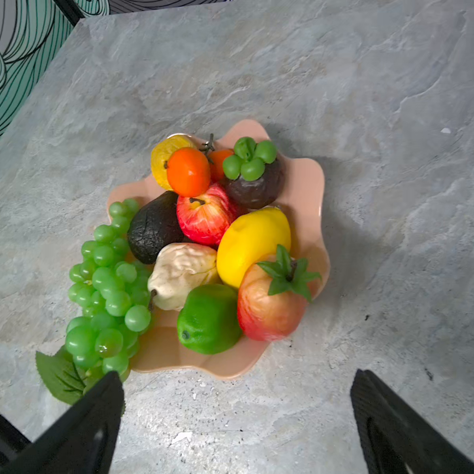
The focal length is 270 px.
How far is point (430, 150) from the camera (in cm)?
28.9
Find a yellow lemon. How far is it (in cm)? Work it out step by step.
Location: (253, 237)
Opposite edges: (216, 267), (286, 218)
Span in the image = √((286 − 216)² + (267 − 218)²) = 85 px
Actual span ≈ 7.7 cm
Distance = focal length × actual span ÷ span in the image = 270 × 7.7 ÷ 85 = 24.5 cm
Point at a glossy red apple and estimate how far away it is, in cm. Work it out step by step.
Location: (208, 213)
Opposite edges: (180, 227), (238, 205)
Span in the image = √((238 − 180)² + (227 − 205)²) = 62 px
Actual span ≈ 6.1 cm
Distance = focal length × actual span ÷ span in the image = 270 × 6.1 ÷ 62 = 26.6 cm
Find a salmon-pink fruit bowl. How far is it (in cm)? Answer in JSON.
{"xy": [160, 354], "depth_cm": 24.1}
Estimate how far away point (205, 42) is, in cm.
47.9
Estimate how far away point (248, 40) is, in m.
0.447
